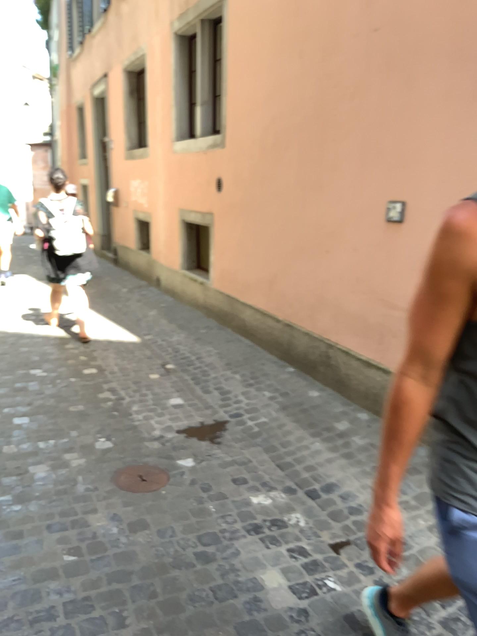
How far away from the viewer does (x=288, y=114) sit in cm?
423

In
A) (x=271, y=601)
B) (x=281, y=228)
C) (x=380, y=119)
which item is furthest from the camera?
(x=281, y=228)

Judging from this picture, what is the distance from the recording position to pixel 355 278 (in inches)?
141

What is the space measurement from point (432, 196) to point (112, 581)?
2440 millimetres

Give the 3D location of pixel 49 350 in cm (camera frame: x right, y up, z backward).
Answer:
(-175, -32, -494)

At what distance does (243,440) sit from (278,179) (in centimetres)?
223

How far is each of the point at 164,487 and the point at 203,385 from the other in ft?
4.85

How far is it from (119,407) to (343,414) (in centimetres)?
153

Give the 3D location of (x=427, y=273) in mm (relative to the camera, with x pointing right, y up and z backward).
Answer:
(368, 84, -1049)

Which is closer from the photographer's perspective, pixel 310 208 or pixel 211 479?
pixel 211 479

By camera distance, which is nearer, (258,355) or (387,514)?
(387,514)

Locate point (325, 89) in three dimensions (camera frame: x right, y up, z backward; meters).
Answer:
(0.60, 1.58, -3.73)

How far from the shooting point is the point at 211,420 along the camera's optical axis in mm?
3588

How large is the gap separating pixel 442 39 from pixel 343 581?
8.63ft

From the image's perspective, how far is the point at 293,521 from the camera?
2.49 meters

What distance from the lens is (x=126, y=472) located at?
284 centimetres

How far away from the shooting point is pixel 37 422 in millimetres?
3379

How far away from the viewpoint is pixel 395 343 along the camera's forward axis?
3307mm

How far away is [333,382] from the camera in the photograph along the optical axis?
3934 millimetres

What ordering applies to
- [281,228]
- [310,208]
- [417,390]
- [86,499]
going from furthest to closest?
[281,228] → [310,208] → [86,499] → [417,390]

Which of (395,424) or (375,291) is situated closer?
(395,424)

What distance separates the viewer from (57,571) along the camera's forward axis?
205cm

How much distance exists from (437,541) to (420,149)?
2012mm
